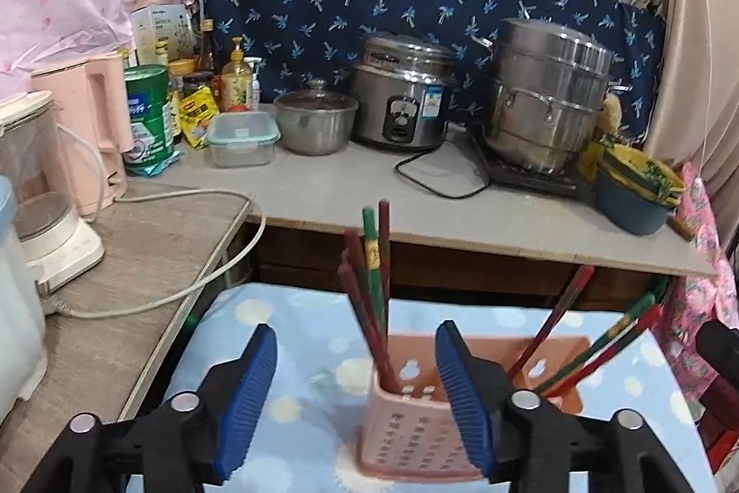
Operator: Which object has the greater depth, the rice cooker or the pink perforated utensil holder? Answer in a sentence.
Robot: The farther one is the rice cooker.
Operator: The rice cooker width? Tell me briefly.
Robot: The rice cooker: about 0.226 metres.
